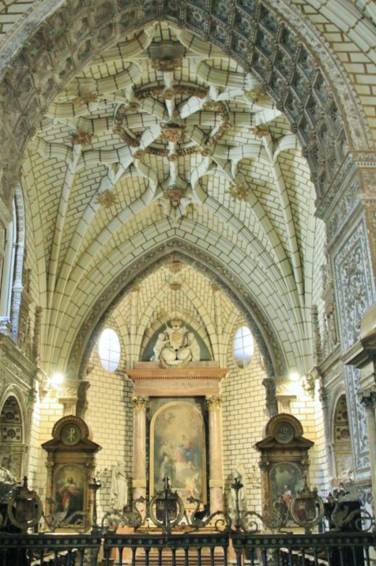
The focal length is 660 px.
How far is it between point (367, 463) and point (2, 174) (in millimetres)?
5787

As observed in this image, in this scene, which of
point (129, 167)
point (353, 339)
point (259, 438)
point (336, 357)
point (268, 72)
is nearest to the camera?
point (353, 339)

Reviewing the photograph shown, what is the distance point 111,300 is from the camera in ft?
58.5

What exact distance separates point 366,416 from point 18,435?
977 cm

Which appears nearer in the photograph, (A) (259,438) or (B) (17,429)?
(B) (17,429)

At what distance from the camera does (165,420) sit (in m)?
21.0

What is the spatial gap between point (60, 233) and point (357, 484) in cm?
1063

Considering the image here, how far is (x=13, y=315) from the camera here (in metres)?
13.7

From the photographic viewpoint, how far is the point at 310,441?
15.7 metres

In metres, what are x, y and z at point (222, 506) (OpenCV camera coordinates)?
(1.02, 6.66, 19.73)

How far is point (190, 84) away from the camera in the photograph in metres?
13.3

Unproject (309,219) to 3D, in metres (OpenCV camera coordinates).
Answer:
(2.79, -1.47, 15.31)

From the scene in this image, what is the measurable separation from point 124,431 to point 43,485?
5.61 meters

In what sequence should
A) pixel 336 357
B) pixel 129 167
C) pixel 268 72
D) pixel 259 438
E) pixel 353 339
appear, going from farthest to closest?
pixel 259 438
pixel 129 167
pixel 336 357
pixel 268 72
pixel 353 339

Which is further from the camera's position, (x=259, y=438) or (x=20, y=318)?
(x=259, y=438)

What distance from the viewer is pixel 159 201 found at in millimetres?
17560

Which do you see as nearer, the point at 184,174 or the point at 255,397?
the point at 184,174

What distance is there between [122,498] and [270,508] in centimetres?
542

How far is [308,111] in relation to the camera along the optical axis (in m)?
9.08

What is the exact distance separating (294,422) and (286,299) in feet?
10.0

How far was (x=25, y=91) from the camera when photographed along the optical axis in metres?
8.87

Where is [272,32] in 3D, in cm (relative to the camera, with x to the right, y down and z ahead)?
(113, -335, 884)

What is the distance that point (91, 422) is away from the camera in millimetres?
20038
